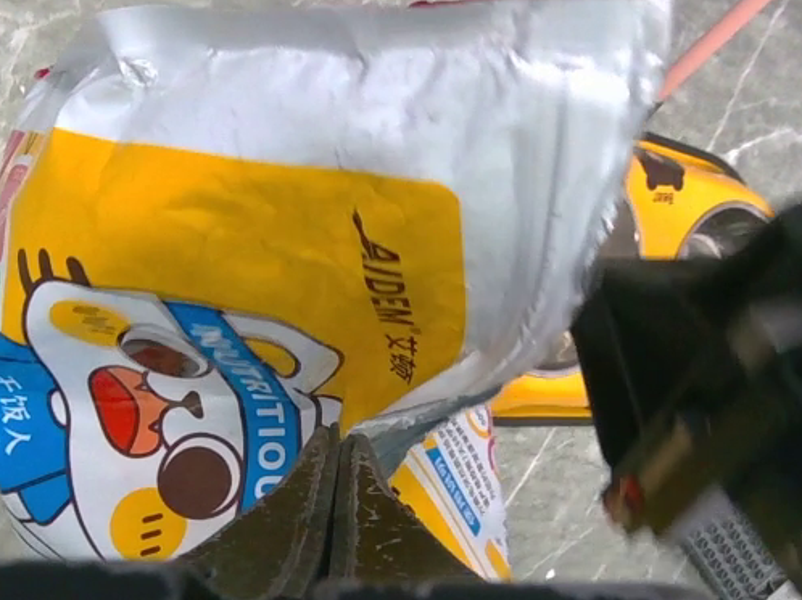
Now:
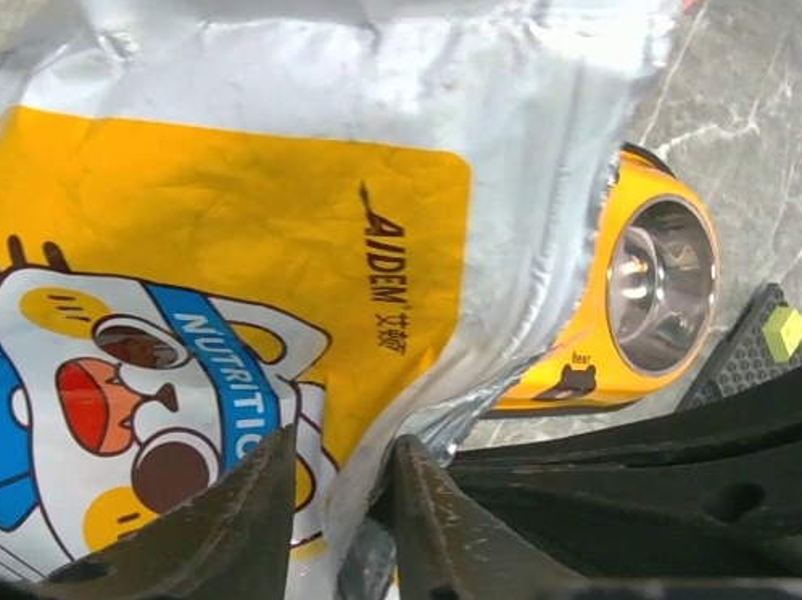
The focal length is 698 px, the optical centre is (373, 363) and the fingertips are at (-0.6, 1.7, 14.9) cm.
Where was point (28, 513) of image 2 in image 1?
[62, 509]
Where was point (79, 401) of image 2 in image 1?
[112, 404]
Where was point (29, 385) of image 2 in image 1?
[65, 388]
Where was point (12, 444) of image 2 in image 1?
[51, 442]
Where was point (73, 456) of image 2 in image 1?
[105, 456]
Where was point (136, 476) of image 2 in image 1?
[162, 478]
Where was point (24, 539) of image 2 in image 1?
[58, 533]
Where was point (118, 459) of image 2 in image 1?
[146, 460]
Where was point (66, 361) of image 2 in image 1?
[97, 367]
